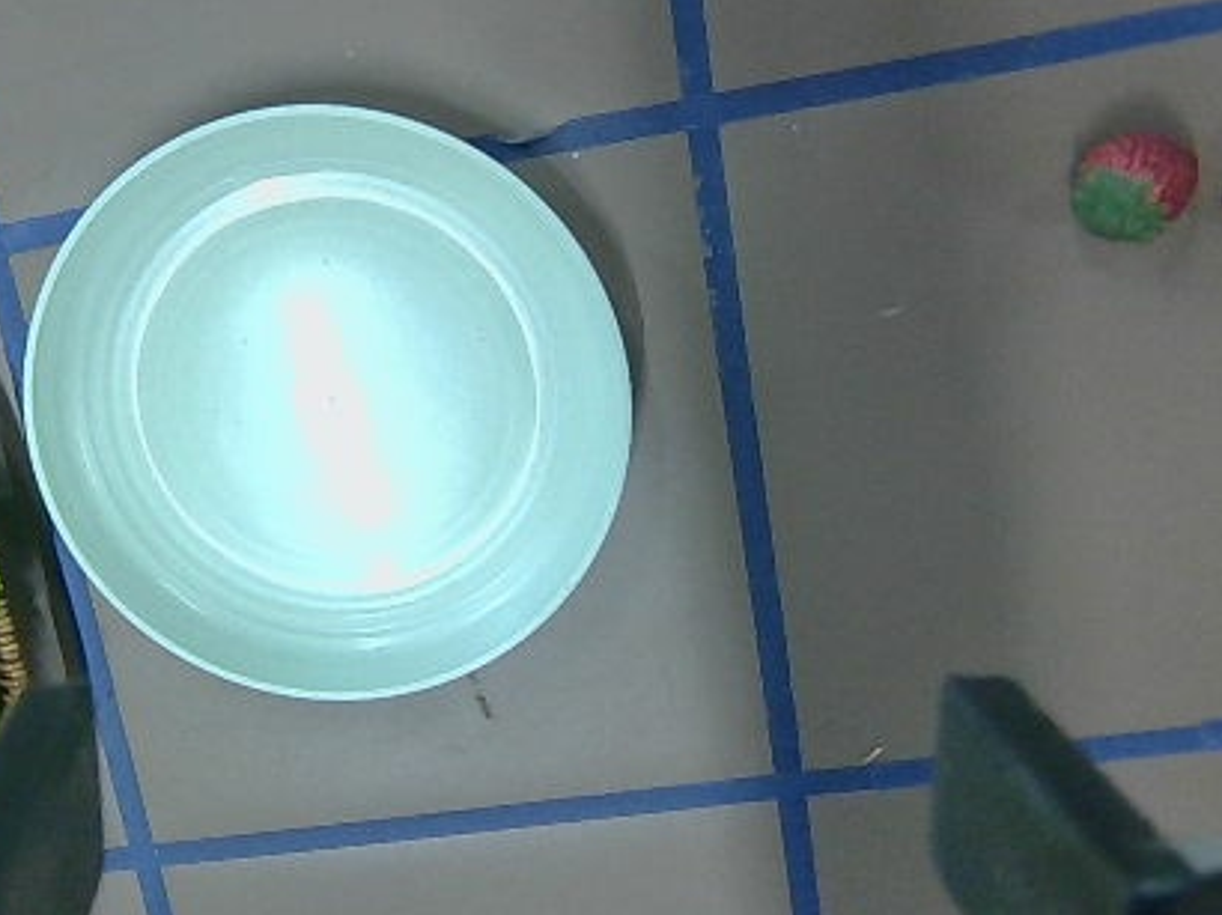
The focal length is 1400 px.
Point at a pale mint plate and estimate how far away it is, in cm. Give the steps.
Position in the image: (326, 371)
Edge pixels: (25, 402), (630, 402)
Span in the image = 630 − 25 = 605 px
Real span ≈ 19.6 cm
Depth = focal length × real span / span in the image = 1400 × 19.6 / 605 = 45.4 cm
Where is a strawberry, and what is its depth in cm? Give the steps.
Position in the image: (1137, 180)
Edge pixels: (1135, 132), (1135, 239)
Span in the image = 239 − 132 = 107 px
Real span ≈ 3.2 cm
Depth = focal length × real span / span in the image = 1400 × 3.2 / 107 = 41.9 cm
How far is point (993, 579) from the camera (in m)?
0.46
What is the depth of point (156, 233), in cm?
44.7
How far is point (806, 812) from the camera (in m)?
0.49
